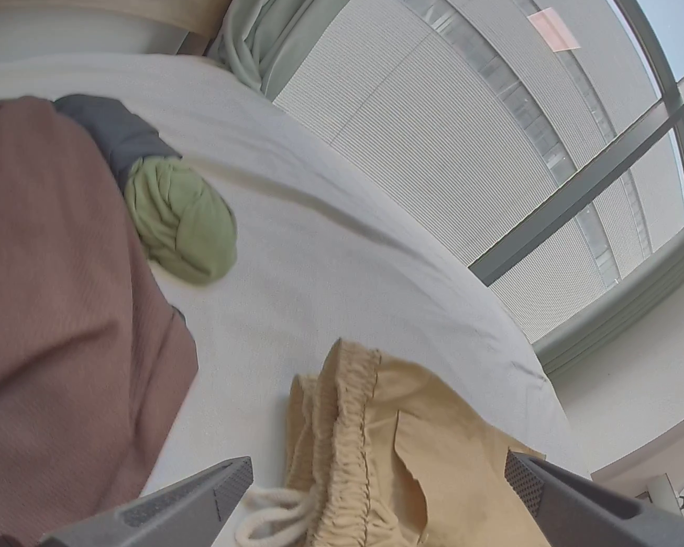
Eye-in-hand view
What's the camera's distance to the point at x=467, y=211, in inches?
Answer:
Its depth is about 49.7 inches.
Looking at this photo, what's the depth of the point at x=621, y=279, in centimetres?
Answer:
Around 119.5 centimetres.
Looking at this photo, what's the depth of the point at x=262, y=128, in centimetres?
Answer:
Close to 60.7 centimetres.
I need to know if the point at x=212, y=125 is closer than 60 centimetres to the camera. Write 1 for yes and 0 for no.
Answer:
1
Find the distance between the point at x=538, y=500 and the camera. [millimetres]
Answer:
49 millimetres from the camera.
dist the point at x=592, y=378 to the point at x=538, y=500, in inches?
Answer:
Approximately 83.6 inches.
